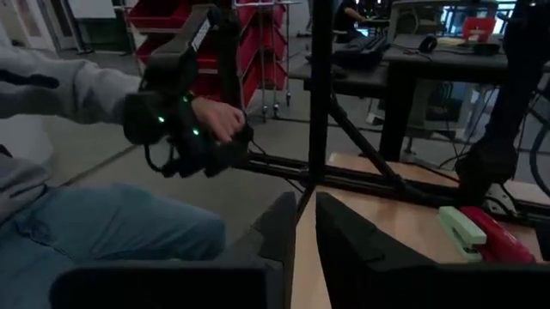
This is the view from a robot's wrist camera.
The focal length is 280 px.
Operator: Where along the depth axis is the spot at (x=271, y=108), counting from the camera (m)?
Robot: 3.12 m
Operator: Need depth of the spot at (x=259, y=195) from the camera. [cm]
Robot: 187 cm
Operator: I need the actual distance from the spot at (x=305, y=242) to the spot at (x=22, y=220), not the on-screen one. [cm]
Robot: 58 cm
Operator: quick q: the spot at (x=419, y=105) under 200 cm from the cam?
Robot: yes
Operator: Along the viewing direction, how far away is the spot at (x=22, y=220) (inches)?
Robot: 22 in
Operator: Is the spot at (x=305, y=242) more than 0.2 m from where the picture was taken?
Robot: yes
